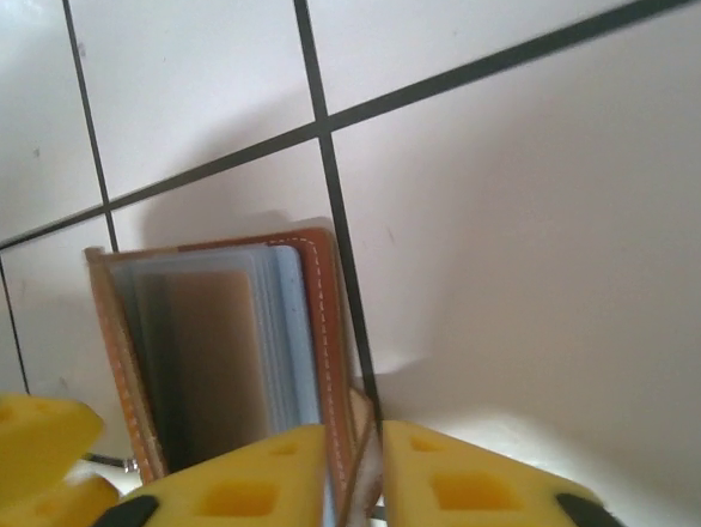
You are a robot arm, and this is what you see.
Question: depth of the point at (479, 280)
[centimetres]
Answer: I'd say 10.1 cm.

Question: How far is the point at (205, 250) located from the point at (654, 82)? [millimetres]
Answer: Estimated: 116 mm.

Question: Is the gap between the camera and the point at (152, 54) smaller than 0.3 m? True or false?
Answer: true

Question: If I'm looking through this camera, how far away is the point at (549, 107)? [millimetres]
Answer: I'd say 89 mm.

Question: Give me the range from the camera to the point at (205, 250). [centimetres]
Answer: It's 14.1 cm away.

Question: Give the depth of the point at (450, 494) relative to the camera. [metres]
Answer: The point at (450, 494) sits about 0.071 m away.

